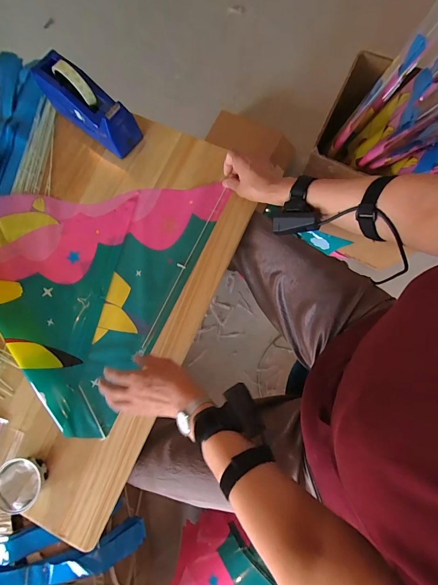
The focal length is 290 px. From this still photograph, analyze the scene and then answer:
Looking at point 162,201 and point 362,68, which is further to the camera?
point 362,68

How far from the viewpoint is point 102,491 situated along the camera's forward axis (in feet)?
1.675

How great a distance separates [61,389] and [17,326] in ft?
0.477

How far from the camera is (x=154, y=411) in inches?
17.64

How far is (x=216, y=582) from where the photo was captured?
699 millimetres

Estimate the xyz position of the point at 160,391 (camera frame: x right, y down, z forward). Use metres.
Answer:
(-0.087, 0.147, 0.437)

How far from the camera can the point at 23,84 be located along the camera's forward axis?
0.665m

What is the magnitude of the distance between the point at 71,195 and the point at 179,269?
290 millimetres

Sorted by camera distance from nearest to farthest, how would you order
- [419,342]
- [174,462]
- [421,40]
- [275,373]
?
[419,342], [174,462], [421,40], [275,373]

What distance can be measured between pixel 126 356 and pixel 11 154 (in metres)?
0.506

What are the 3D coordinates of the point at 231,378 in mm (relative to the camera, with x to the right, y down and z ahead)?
(46, 304, 1042)

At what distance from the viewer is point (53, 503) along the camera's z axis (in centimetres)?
50.9

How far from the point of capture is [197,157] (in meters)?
0.641

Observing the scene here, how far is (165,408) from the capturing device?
1.438ft

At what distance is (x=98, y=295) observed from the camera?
0.572 metres

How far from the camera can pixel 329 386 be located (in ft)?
1.305

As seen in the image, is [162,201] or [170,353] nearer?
[170,353]

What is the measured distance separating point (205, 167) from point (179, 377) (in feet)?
1.481

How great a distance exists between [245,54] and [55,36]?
1.000 m

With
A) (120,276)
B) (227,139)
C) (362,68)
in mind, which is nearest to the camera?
(120,276)

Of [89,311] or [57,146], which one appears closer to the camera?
[89,311]

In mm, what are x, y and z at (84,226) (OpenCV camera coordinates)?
(-274, -134, 598)

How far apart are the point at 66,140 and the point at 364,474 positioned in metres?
0.751
